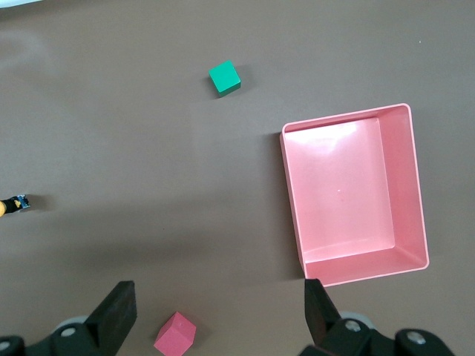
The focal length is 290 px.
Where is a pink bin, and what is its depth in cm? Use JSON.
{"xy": [350, 163], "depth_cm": 62.6}
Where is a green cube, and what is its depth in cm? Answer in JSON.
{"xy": [225, 77], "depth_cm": 56.7}
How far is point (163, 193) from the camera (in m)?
0.634
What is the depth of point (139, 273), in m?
0.651
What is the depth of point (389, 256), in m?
0.613
